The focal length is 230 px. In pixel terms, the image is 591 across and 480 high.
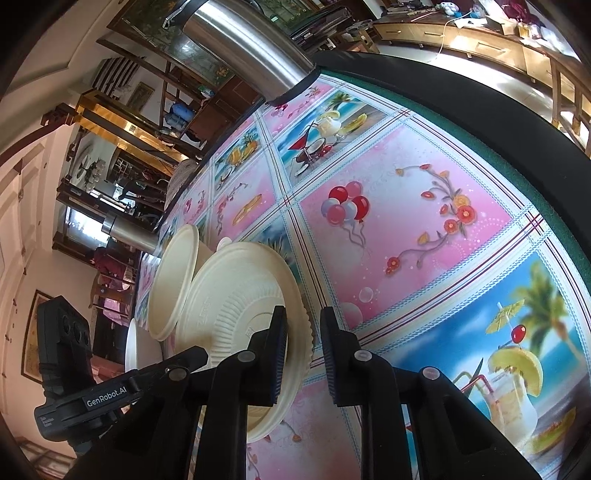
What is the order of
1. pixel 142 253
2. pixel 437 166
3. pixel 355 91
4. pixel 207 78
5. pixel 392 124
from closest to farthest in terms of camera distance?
pixel 437 166 → pixel 392 124 → pixel 355 91 → pixel 142 253 → pixel 207 78

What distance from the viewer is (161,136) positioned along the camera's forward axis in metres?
2.35

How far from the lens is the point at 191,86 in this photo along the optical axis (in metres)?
2.14

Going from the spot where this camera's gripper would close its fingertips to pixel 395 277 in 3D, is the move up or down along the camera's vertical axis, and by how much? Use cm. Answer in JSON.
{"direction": "up", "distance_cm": 2.2}

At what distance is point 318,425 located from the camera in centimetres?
11.8

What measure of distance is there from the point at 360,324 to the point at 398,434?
8.9 cm

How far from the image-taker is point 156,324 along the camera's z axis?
227 mm

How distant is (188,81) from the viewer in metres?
2.08

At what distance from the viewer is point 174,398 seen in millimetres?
54

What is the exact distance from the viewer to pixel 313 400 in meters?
0.13

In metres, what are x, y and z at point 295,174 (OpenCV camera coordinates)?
(-0.007, -0.083, 0.229)

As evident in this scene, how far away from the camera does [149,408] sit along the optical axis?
0.156 ft

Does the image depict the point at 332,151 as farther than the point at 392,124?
Yes

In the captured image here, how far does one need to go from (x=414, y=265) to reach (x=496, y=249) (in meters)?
0.05

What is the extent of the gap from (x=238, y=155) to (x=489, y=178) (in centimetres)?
37.9

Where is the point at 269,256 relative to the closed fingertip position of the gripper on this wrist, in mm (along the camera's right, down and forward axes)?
(-21, -35, 10)

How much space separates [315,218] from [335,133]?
0.346 feet

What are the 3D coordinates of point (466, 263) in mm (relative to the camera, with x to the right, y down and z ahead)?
(90, 5, 101)

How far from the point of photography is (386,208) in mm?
148

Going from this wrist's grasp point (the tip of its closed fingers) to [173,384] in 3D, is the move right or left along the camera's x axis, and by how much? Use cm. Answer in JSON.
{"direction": "left", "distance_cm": 4.6}

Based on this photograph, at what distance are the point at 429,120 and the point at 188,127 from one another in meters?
3.04

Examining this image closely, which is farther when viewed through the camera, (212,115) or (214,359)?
(212,115)

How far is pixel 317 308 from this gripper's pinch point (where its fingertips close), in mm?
28

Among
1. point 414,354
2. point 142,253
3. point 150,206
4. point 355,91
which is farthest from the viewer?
point 150,206

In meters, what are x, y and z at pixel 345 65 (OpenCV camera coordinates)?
(0.072, -0.307, 0.269)

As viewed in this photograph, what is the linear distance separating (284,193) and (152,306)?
0.748ft
